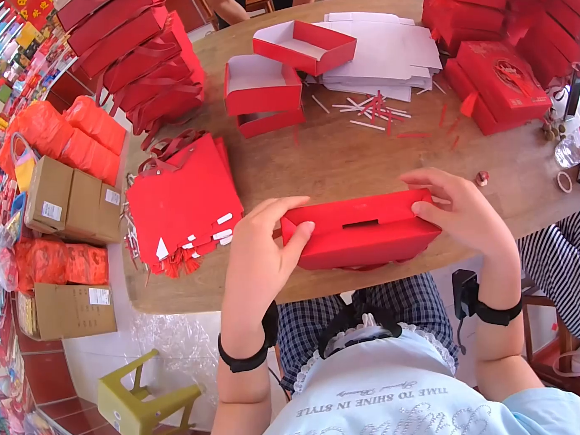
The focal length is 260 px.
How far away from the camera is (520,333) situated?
0.214 m

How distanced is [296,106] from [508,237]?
378 mm

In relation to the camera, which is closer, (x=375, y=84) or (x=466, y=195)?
(x=466, y=195)

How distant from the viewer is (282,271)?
23.9 centimetres

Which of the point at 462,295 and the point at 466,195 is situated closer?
the point at 466,195

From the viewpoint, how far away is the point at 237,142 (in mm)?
495

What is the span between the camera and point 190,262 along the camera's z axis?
455mm

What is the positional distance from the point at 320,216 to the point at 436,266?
227 mm

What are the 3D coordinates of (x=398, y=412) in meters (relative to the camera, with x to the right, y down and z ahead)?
(0.089, 0.173, 0.164)

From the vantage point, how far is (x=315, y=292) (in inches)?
15.60

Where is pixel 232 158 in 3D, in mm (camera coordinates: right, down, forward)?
(-115, -115, 488)

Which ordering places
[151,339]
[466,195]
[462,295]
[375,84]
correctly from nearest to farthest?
[466,195] < [462,295] < [375,84] < [151,339]

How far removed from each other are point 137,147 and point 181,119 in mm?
165

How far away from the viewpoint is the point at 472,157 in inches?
15.37

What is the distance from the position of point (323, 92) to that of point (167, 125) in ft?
1.208

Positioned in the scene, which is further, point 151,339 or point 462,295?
point 151,339

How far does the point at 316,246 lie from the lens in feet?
0.930

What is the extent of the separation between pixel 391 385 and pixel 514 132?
1.795ft

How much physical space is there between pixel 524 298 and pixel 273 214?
1.179 metres

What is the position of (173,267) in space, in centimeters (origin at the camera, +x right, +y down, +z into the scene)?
(-22.8, 9.5, 45.9)

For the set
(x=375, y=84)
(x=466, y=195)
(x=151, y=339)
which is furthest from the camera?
(x=151, y=339)

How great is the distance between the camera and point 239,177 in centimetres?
47.4

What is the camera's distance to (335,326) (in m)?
0.539
